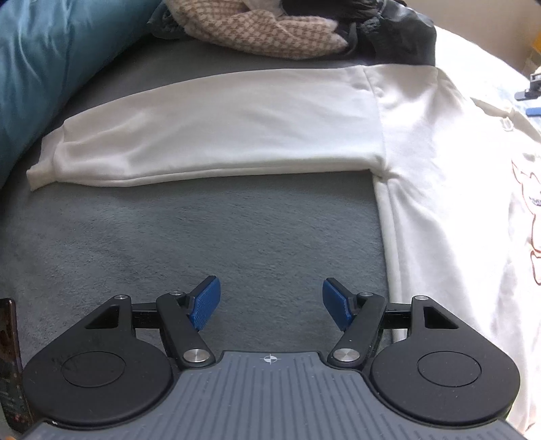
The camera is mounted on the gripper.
(1) camera to pixel (469, 118) distance pls
Solution: 23.3 centimeters
(2) camera to pixel (135, 71) distance pls
Solution: 27.5 centimeters
(3) camera to pixel (247, 251) distance pls
Solution: 17.4 centimeters
(4) camera to pixel (134, 215) distance pls
Solution: 18.6 centimeters
(5) camera to pixel (309, 123) distance pls
Solution: 21.7 centimeters
